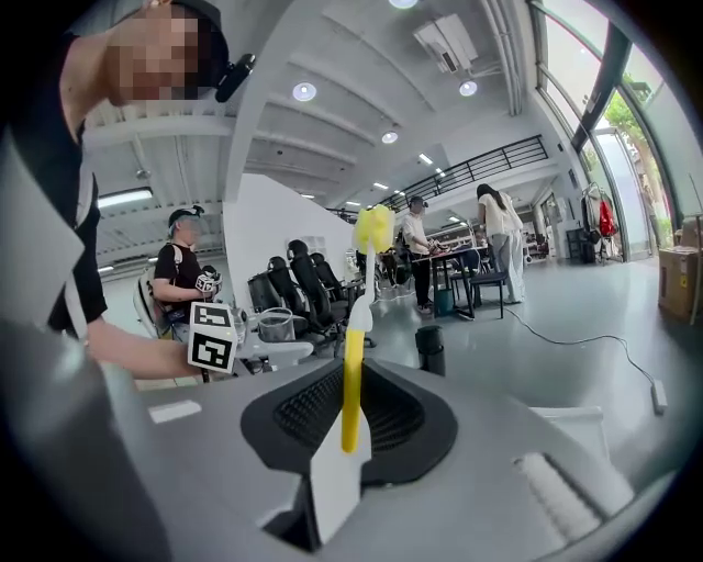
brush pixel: (352,378)
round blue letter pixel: No round blue letter in view
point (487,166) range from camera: 3.57 meters
